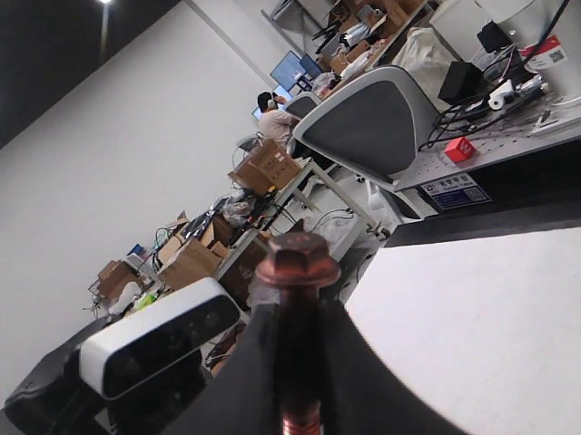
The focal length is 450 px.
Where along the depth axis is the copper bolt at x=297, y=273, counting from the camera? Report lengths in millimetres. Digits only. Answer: 104
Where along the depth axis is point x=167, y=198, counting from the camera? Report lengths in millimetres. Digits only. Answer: 4607
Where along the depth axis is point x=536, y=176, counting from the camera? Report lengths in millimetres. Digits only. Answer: 689
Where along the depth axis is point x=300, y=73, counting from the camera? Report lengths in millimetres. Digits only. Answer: 4897
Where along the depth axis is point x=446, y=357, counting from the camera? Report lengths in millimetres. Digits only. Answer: 557
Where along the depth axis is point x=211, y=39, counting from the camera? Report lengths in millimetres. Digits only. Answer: 5013
